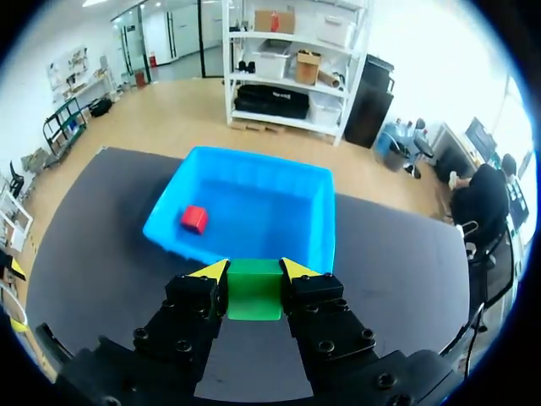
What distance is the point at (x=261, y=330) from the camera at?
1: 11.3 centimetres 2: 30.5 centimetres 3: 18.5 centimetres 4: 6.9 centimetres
3: 18.5 centimetres
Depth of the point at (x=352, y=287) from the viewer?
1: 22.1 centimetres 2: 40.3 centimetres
1: 22.1 centimetres
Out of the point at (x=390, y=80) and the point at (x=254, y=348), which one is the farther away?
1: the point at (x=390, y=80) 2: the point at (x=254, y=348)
1: the point at (x=390, y=80)
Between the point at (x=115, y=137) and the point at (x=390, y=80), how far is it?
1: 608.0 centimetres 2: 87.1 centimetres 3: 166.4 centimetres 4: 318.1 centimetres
4: 318.1 centimetres
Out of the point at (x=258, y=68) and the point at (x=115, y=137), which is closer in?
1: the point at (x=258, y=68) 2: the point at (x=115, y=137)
1: the point at (x=258, y=68)
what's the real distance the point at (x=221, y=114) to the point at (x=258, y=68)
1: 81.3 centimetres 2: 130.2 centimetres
1: 81.3 centimetres
